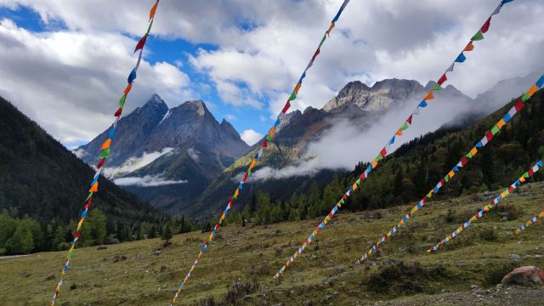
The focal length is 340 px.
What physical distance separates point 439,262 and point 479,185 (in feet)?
195

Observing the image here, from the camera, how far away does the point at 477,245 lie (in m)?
18.2

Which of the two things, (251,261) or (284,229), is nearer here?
(251,261)

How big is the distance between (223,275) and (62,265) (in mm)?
29084

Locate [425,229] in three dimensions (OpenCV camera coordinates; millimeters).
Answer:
(11732, 5817, 25625)

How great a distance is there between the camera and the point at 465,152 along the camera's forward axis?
68.7 metres

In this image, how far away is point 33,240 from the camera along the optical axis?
7456cm

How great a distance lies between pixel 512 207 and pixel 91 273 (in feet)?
125

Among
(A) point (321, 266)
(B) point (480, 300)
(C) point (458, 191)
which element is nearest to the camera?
(B) point (480, 300)

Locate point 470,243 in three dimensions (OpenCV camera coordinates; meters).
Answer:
(11.08, 5.05, 18.70)

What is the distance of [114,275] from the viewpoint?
30516mm

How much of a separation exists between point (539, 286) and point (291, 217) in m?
60.0

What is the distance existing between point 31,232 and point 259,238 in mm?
59092

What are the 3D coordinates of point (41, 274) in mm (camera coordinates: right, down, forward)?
(-24750, 12990, 35938)

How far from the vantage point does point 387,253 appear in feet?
69.3

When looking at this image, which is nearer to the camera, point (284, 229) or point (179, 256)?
point (179, 256)

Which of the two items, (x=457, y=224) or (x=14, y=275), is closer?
(x=457, y=224)

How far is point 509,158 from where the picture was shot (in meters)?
77.1

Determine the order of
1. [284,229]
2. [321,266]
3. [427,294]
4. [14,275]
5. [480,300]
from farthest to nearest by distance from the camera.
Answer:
[284,229] → [14,275] → [321,266] → [427,294] → [480,300]

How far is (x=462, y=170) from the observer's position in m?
71.3

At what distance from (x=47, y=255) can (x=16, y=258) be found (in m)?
4.70

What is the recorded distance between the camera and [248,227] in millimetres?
66625

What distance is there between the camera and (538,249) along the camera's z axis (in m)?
14.8
